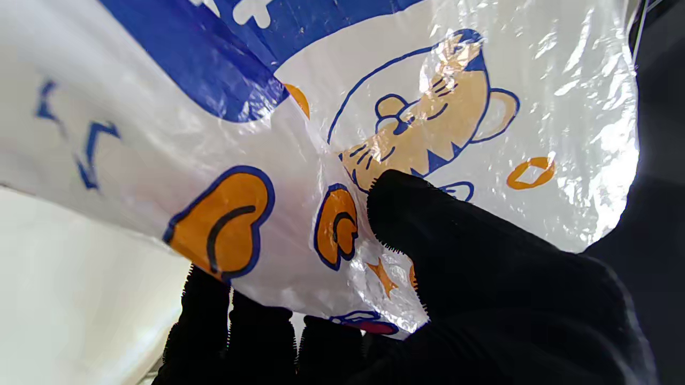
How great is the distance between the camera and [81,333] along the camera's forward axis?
0.400m

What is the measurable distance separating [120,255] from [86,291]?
68 mm

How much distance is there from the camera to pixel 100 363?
448 mm

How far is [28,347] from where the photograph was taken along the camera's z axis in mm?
379

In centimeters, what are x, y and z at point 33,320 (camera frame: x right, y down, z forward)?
(-38.0, 16.0, 36.3)

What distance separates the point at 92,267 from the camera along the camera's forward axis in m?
0.364

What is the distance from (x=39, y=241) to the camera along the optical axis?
327 mm

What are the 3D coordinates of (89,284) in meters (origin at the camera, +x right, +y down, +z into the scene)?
(-0.313, 0.116, 0.372)

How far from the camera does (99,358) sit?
441 mm

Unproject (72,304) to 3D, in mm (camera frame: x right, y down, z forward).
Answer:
(-337, 143, 374)

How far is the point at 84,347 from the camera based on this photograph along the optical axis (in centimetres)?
41.5

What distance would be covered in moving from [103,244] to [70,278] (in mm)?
61

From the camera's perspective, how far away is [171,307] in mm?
463

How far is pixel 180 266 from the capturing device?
0.427 metres

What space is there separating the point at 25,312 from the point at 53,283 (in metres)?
0.054
